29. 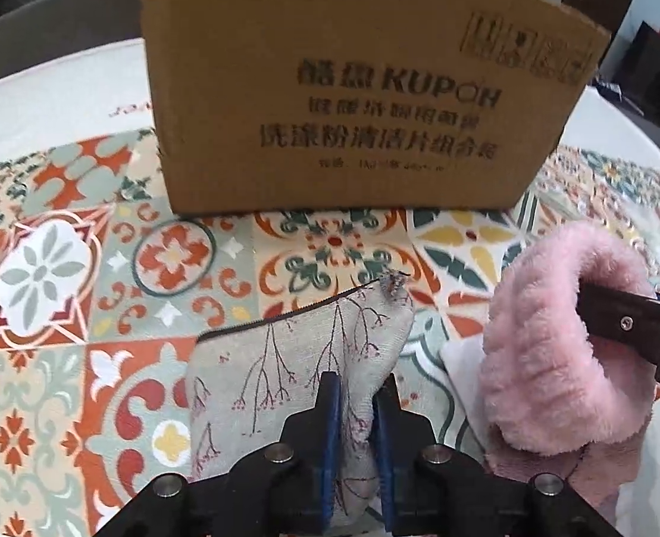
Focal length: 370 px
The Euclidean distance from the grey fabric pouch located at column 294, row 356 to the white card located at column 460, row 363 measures 0.088 metres.
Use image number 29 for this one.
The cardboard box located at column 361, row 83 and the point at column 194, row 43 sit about 0.076 metres from each other.
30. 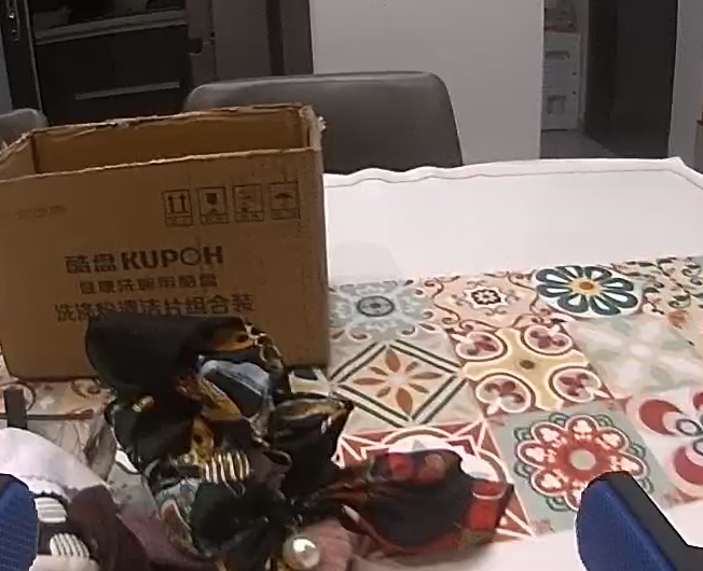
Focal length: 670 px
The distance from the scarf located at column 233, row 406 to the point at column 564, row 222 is 0.495 metres.
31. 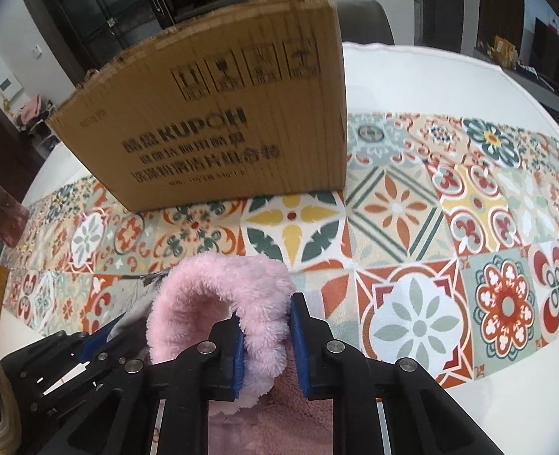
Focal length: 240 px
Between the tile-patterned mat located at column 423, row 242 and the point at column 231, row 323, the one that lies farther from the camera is the tile-patterned mat located at column 423, row 242.
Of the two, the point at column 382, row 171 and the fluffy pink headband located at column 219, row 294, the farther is the point at column 382, row 171.
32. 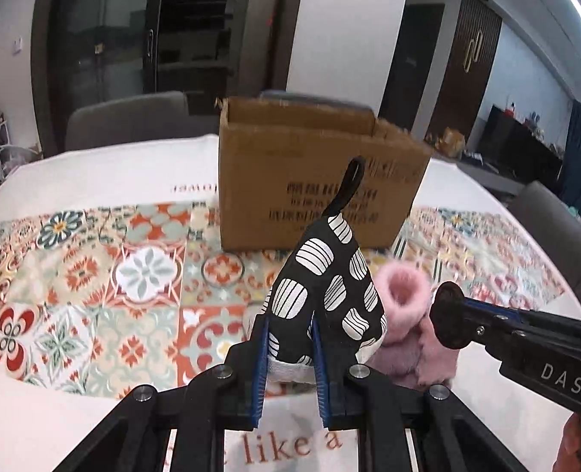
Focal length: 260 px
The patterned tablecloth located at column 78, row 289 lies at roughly 0.229 metres from the camera.
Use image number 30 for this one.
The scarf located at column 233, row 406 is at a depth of 0.281 metres.
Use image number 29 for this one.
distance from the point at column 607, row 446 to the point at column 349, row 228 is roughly 0.186 metres
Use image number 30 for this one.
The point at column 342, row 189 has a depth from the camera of 0.785 metres.
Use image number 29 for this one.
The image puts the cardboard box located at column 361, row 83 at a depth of 0.152 metres.
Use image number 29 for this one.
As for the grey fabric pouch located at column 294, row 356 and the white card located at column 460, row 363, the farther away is the white card.
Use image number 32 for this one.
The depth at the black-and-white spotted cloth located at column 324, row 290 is 0.125 metres.
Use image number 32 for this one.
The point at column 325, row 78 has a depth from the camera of 1.280 metres.
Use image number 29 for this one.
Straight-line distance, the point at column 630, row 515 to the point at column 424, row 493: 0.185 metres.
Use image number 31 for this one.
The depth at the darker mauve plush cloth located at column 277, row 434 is 0.101 metres.
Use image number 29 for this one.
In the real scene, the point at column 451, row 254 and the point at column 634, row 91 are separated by 3.509 metres, point to point.
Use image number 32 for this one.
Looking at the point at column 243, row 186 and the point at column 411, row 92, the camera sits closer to the point at column 243, row 186.
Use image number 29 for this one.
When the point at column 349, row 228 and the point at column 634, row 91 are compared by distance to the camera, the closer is the point at column 349, row 228.
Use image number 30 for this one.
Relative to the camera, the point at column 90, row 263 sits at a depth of 0.398 metres.
